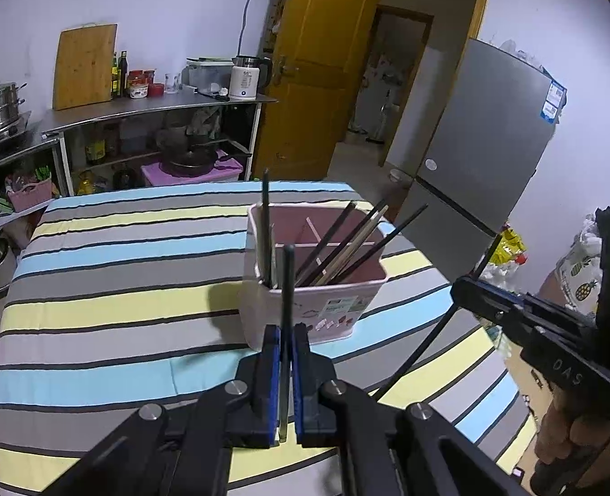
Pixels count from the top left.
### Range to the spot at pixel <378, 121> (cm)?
375.0

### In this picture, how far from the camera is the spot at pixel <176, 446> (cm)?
5.6

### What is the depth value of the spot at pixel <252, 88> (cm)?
122.8

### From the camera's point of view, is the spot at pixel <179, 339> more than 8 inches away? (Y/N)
Y

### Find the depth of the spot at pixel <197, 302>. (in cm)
33.3

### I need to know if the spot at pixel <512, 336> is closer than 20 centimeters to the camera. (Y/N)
Y

